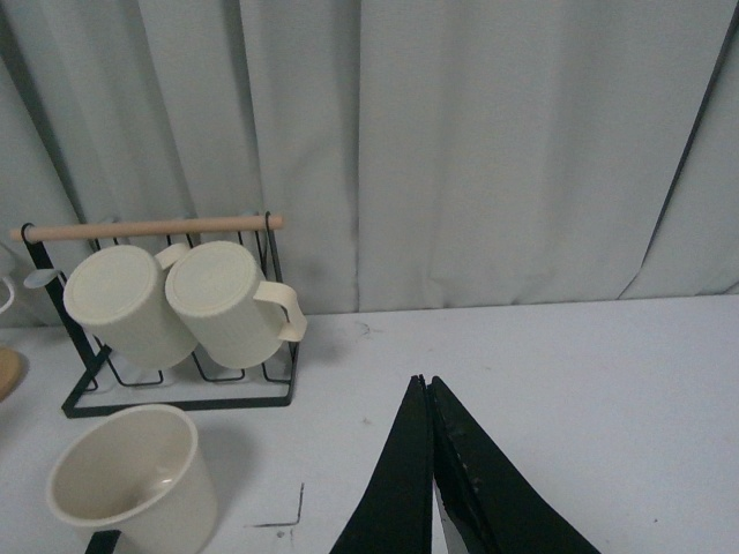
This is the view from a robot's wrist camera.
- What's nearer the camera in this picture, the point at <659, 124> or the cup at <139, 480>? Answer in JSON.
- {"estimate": "cup at <139, 480>"}
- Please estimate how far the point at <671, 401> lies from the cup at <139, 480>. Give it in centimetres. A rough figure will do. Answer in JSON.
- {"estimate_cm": 49}
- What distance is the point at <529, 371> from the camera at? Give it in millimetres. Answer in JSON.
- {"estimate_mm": 491}
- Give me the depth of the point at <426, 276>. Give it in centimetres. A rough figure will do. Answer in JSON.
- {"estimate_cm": 54}
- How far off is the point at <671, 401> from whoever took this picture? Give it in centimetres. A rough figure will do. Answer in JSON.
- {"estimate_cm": 45}
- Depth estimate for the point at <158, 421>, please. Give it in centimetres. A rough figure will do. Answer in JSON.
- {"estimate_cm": 35}
